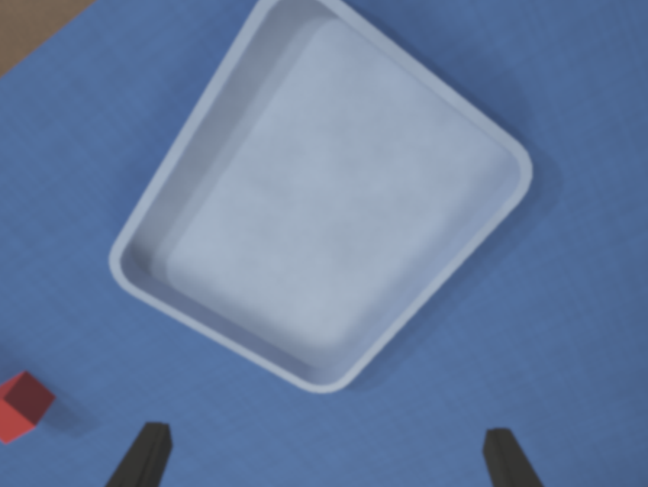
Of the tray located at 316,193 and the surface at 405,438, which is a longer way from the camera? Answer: The surface at 405,438.
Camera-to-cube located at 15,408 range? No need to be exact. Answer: ~41 centimetres.
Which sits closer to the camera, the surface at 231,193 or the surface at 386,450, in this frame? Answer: The surface at 231,193.
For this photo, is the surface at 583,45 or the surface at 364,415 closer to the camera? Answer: The surface at 583,45.
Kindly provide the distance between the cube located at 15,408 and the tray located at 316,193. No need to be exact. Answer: ~29 centimetres.
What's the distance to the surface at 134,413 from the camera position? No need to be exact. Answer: ~45 centimetres.
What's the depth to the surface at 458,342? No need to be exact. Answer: ~41 centimetres.
